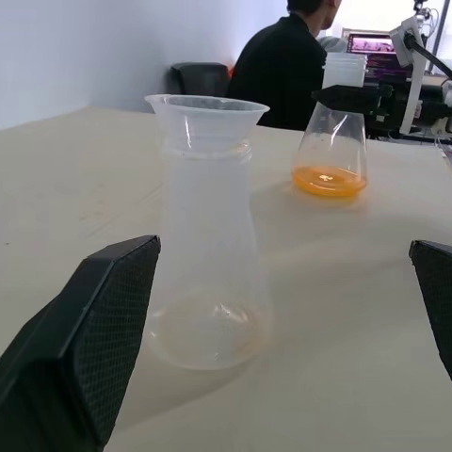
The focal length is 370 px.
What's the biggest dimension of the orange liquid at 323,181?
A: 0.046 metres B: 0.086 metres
B: 0.086 metres

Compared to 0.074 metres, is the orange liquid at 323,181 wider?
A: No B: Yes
A: No

